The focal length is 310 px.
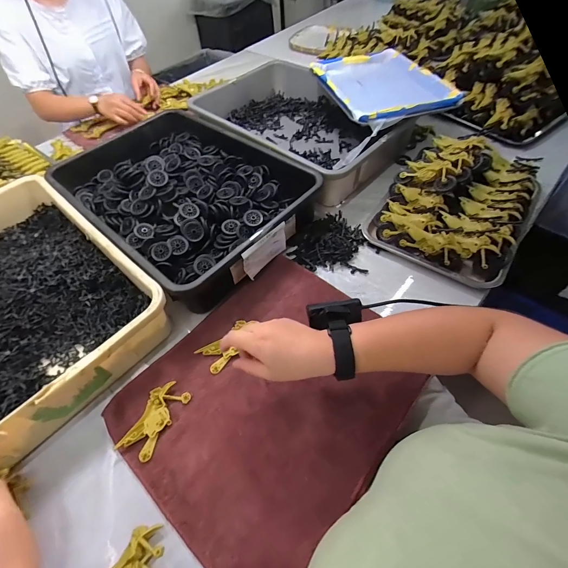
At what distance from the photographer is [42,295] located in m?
0.525

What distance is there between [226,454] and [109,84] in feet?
4.095

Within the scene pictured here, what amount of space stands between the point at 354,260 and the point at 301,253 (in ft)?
0.345

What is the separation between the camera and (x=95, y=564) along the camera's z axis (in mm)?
355

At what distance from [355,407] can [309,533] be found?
6.09 inches

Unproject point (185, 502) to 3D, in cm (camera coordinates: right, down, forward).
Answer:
(-12.2, 27.2, 38.3)

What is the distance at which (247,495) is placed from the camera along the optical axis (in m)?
0.385

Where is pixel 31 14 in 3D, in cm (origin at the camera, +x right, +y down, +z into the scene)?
(-73.7, -78.7, 89.9)

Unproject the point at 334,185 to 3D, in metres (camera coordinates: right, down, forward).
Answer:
(0.104, -0.203, 0.631)

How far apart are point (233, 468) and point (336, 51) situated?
1.172 meters

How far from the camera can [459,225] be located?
0.579m

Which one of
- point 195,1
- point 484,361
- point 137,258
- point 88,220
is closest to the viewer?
point 484,361

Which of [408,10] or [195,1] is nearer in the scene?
[408,10]

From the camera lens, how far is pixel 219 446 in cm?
41.7

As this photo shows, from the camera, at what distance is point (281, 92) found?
974 millimetres

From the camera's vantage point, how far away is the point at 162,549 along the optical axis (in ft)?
1.138

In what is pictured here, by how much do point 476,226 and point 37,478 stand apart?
775 millimetres

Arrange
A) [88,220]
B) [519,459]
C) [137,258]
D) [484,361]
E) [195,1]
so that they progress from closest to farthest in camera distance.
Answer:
[519,459], [484,361], [137,258], [88,220], [195,1]

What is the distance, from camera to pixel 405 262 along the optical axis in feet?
1.903

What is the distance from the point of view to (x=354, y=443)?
41.5 centimetres

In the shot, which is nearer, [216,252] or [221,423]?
[221,423]

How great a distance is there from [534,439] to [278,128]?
0.881 metres

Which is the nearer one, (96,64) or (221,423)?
(221,423)
